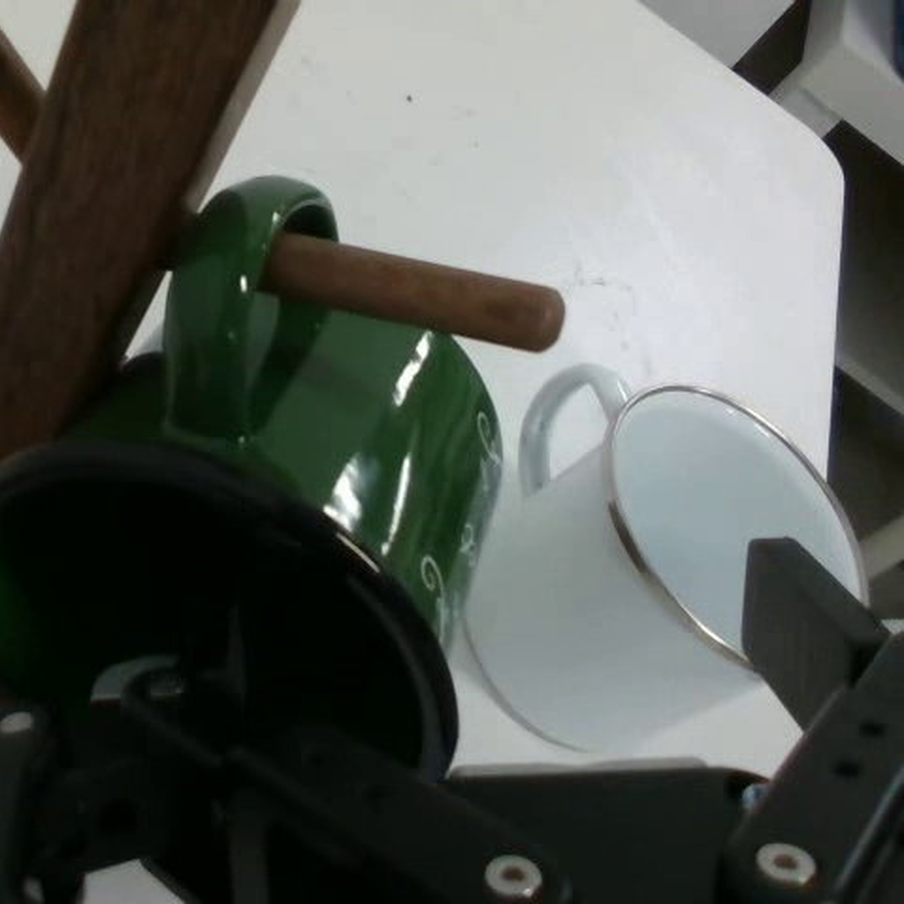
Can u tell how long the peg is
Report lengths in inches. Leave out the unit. 1.7
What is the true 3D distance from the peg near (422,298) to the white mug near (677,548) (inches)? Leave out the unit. 8.3
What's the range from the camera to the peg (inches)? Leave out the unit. 6.4
